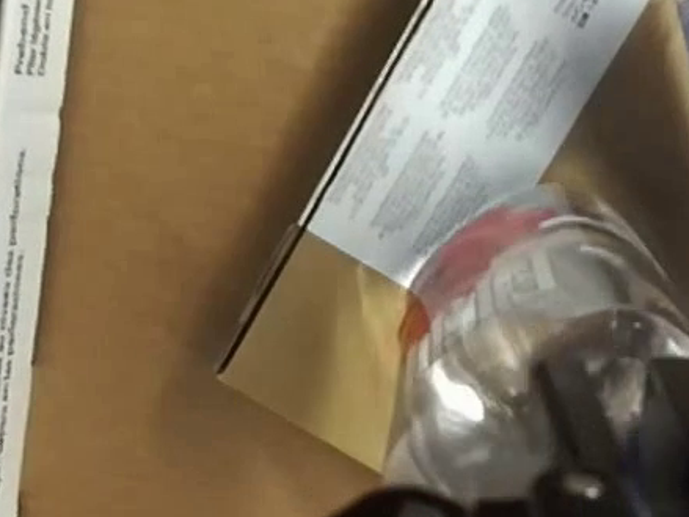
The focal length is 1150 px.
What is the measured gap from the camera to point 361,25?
1.117 ft

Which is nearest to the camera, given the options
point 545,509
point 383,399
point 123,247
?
point 545,509

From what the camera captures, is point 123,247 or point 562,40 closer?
point 562,40

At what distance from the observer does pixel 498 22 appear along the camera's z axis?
0.310 meters

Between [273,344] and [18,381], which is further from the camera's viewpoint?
[18,381]

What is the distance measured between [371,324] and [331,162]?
47mm

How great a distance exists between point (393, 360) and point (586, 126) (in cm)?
8.5

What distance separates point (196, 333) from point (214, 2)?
10.0cm

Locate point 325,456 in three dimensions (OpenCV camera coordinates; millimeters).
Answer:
(-6, 63, 360)

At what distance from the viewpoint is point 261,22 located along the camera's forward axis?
345 mm

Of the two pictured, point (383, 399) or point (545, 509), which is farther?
point (383, 399)

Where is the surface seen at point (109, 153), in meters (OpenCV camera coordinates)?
(-0.071, -0.031, 0.356)

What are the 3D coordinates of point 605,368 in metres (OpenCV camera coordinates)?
(0.040, 0.017, 0.175)

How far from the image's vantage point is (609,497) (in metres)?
0.123

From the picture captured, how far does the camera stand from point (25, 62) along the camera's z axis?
1.080 feet

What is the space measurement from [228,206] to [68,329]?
6.5 cm

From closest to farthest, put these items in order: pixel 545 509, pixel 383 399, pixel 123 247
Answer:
pixel 545 509 < pixel 383 399 < pixel 123 247

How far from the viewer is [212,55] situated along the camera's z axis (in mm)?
348

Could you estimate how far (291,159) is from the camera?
0.349 meters

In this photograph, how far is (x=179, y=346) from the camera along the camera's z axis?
36.2 centimetres

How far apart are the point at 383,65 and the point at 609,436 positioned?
0.709 feet

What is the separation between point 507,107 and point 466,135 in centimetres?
1.3

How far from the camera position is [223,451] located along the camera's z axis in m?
0.365
